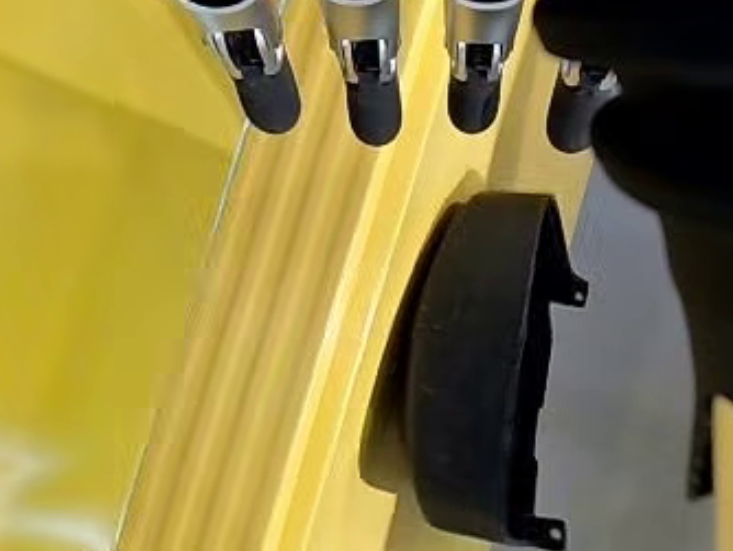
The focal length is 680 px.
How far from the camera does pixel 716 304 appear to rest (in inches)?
2.50

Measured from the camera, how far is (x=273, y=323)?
18.2cm

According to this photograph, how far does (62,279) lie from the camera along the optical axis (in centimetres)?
48.3

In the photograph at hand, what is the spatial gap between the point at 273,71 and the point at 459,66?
1.64 inches

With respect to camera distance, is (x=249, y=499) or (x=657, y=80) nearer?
(x=657, y=80)

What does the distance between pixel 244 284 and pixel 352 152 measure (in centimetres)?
4.5

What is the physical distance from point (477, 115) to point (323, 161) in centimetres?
4.2

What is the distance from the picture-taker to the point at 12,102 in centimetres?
42.1

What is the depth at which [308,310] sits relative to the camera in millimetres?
179

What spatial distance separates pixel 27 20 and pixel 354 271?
13.48 inches

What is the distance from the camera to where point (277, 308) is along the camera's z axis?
182 millimetres

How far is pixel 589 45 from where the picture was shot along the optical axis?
60mm

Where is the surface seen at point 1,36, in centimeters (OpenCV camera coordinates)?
(-20.7, -13.7, 40.7)

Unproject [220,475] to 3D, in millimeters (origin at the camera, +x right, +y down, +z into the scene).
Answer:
(-38, 52, 184)

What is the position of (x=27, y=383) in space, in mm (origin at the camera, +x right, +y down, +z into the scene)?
(-223, 71, 472)

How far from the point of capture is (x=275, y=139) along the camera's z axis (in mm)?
185

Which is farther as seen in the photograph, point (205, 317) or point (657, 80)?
point (205, 317)

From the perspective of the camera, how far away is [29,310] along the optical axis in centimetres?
46.3

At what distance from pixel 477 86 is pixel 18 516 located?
18.44 inches

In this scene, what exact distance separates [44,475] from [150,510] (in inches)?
14.21
